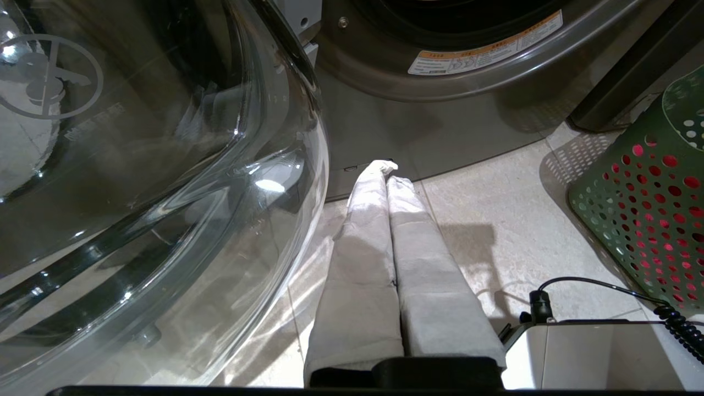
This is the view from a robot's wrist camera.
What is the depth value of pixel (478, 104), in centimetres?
That's 59.5 centimetres.
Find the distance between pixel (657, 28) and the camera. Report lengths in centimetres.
I'd estimate 60.8 centimetres.
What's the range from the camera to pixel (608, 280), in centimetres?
72.0 centimetres, roughly.
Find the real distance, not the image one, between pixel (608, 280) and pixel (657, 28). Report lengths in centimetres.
It comes to 47.1 centimetres.
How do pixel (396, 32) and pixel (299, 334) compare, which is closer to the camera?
Pixel (396, 32) is the nearer one.
